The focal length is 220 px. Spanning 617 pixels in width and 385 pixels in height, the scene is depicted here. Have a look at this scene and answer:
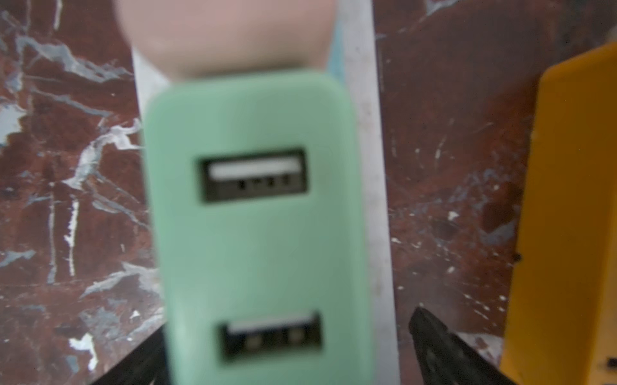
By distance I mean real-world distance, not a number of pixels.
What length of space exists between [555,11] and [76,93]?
220 millimetres

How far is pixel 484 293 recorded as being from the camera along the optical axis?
0.107 meters

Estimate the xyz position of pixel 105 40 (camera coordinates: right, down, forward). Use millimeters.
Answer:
(-86, -64, 96)

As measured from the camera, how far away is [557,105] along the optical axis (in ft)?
0.305

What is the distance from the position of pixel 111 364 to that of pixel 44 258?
0.185 ft

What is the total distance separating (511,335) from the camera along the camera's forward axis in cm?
10.4

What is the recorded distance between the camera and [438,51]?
0.328 ft

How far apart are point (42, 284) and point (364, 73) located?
175mm

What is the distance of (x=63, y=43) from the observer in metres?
0.096

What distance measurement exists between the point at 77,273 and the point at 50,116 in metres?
0.068

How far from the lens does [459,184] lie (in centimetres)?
10.3

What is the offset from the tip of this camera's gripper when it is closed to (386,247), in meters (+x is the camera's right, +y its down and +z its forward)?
(0.042, -0.026, 0.010)

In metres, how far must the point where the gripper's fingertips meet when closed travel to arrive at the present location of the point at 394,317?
0.049

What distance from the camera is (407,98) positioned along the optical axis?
10.1 cm

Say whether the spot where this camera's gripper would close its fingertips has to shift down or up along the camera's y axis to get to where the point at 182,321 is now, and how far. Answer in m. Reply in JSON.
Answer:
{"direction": "up", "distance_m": 0.025}

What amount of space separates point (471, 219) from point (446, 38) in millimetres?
80

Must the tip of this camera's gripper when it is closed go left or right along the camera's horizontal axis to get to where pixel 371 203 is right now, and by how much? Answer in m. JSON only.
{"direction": "right", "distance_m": 0.034}

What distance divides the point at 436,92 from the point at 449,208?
5.2 cm

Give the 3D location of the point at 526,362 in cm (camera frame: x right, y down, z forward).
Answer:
(10.1, 7.0, 9.7)

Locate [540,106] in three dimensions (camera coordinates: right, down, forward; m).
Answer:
(0.110, -0.038, 0.100)

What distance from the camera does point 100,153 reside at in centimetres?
9.9

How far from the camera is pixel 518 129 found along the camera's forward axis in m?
0.103
